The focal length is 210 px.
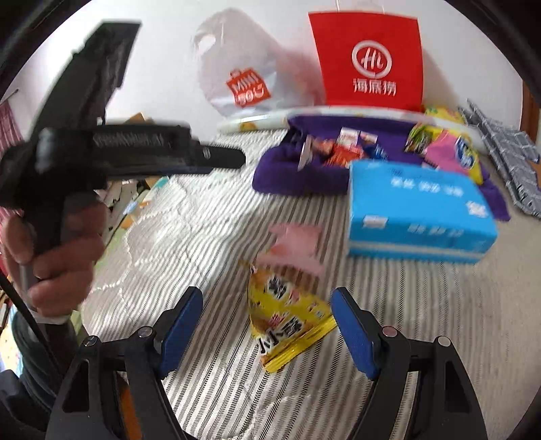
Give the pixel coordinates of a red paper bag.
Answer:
(369,58)

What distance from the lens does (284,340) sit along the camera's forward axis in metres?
0.13

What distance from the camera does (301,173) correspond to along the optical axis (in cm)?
24.1

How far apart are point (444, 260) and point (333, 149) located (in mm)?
217

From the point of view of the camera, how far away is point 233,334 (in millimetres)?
165

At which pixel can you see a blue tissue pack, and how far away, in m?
[416, 210], 0.133 m

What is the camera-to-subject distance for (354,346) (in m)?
0.08

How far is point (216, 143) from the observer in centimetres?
46.8

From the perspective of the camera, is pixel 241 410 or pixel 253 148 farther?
pixel 253 148

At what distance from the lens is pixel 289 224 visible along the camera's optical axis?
236 mm

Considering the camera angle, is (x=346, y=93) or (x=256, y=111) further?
(x=256, y=111)

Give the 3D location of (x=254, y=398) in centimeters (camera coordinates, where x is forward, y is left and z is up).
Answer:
(12.4, 0.9, -12.5)

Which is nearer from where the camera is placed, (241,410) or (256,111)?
(241,410)

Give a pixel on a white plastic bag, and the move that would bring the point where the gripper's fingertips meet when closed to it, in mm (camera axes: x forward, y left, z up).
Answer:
(237, 68), offset (213, 65, 400)

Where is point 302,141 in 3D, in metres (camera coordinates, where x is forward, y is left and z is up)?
(0.337, -0.063, 0.165)

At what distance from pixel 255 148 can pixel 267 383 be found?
1.274 ft

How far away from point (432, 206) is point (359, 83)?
36.2 centimetres

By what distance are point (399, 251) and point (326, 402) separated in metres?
0.14

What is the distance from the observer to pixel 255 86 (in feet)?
1.24

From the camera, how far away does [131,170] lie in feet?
0.30

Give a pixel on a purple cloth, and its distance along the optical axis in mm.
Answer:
[287,176], 250 mm
